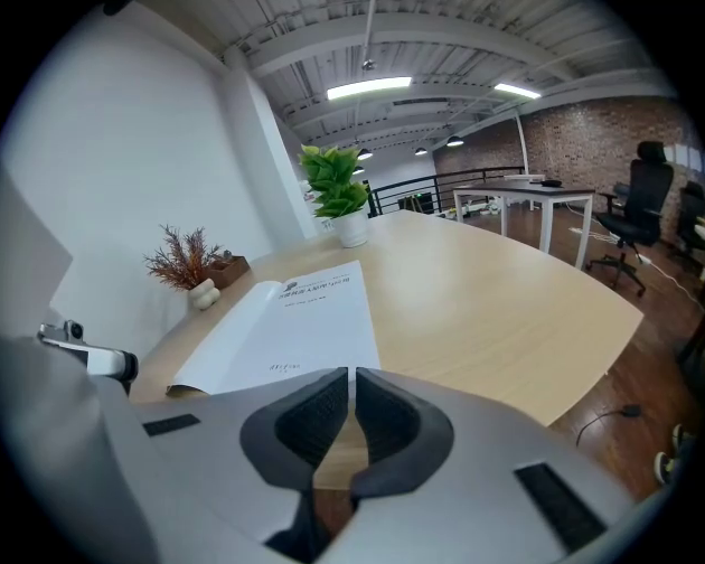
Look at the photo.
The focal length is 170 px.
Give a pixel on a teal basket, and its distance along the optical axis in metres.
I can't find the teal basket in this picture.
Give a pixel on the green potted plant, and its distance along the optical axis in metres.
(x=338, y=198), 0.42 metres
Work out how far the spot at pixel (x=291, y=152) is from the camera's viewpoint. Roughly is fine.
Somewhere near 2.56 metres.
